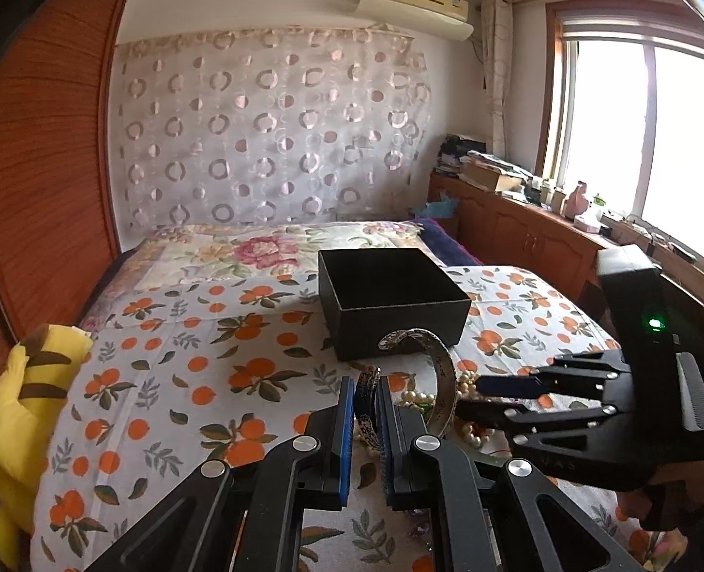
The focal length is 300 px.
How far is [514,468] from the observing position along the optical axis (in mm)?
55

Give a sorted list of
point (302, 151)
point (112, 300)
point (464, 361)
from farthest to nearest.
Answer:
point (302, 151) → point (112, 300) → point (464, 361)

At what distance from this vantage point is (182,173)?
5.638 ft

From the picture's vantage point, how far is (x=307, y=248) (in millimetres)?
1183

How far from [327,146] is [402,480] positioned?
2164 mm

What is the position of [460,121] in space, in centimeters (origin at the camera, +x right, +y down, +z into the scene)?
(85.9, -136.5, 205.9)

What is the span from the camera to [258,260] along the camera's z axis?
107.9 cm

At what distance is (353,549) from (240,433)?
0.376 ft

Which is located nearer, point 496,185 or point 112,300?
point 112,300

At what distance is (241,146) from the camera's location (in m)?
1.775

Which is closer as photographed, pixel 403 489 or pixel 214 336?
pixel 403 489

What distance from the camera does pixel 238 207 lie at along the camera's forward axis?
197.0 cm

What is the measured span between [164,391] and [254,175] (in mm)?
1965

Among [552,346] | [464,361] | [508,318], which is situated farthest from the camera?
[508,318]

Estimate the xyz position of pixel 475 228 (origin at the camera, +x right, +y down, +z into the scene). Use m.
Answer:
(0.809, -0.390, 1.825)

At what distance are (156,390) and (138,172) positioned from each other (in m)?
2.121

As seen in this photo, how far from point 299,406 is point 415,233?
4.355 feet

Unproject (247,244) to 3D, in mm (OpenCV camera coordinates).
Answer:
(-447, -183, 1210)

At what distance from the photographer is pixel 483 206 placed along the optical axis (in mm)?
1724

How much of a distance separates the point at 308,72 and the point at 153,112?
1.094 m

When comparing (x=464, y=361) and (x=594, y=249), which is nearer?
(x=464, y=361)

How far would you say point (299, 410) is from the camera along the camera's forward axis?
0.213 m

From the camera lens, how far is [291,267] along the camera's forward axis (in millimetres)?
1040
